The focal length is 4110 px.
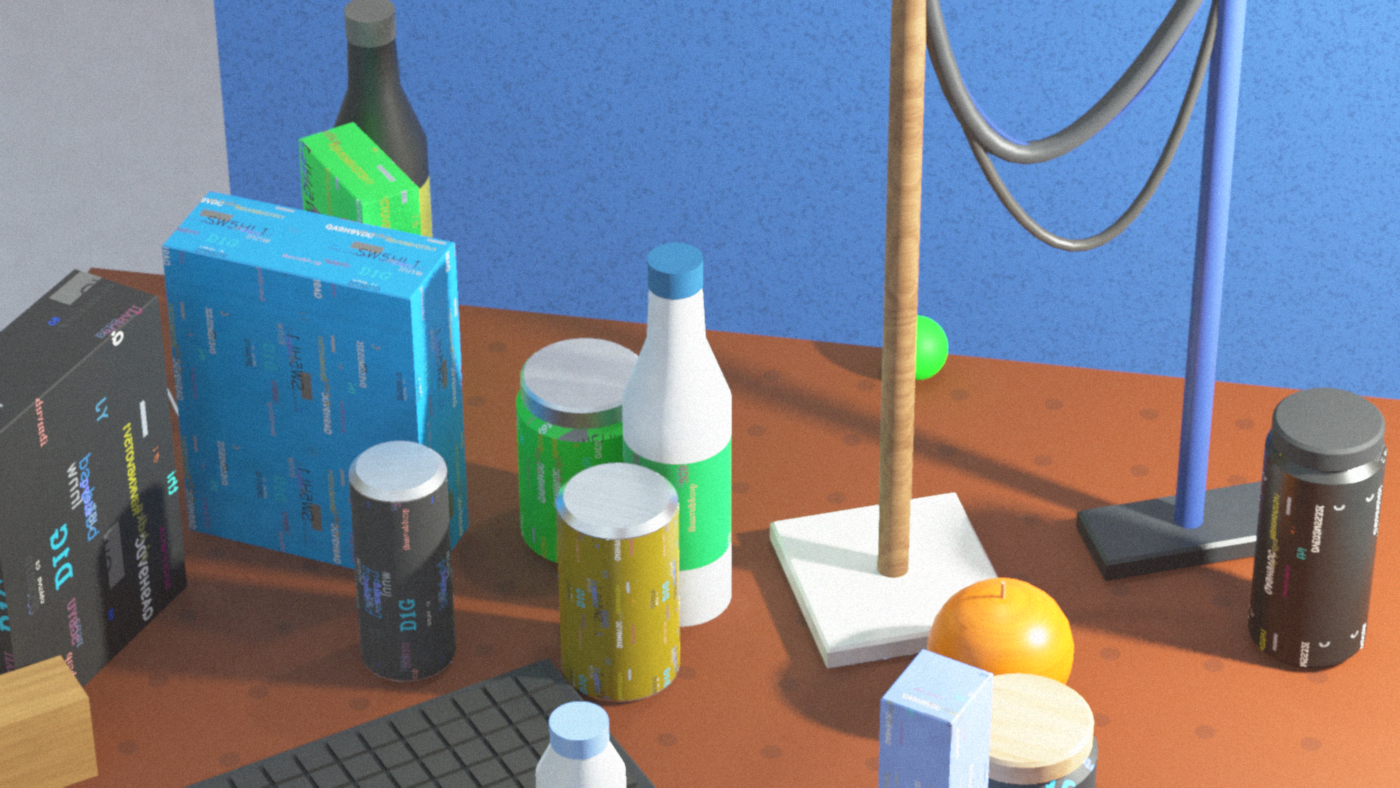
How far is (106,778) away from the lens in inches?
87.52

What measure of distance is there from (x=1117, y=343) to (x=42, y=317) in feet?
3.108

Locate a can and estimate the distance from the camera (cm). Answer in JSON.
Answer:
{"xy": [618, 582], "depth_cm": 221.7}

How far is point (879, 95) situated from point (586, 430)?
1.946ft

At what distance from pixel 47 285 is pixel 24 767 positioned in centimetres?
172.4

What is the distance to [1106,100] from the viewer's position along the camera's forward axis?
2.189m

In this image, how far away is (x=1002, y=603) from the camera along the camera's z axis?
222.3cm

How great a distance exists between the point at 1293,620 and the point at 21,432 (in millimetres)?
700

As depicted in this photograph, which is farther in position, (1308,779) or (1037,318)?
(1037,318)

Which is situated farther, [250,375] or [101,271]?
[101,271]

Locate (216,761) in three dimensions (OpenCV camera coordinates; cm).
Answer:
(-26.3, 20.0, 223.4)

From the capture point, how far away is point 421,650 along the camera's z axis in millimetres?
2270

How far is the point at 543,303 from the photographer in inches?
117.33

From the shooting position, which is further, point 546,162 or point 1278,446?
point 546,162

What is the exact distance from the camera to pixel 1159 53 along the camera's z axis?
2.175m

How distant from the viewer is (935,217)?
287.5cm

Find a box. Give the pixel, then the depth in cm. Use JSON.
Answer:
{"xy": [306, 367], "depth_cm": 229.3}

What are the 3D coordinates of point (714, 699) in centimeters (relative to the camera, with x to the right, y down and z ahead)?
(0.8, 16.9, 227.4)

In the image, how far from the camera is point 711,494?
2279 millimetres
